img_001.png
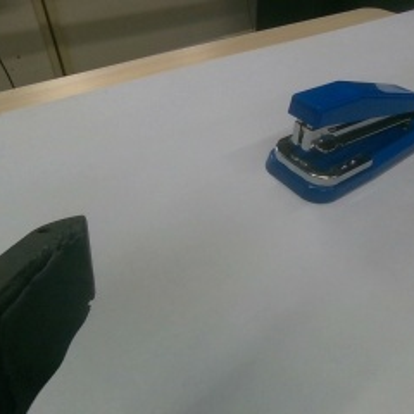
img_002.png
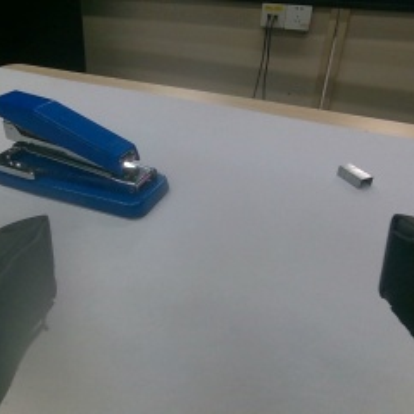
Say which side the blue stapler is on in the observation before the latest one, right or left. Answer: Right.
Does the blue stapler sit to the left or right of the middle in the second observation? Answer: Left.
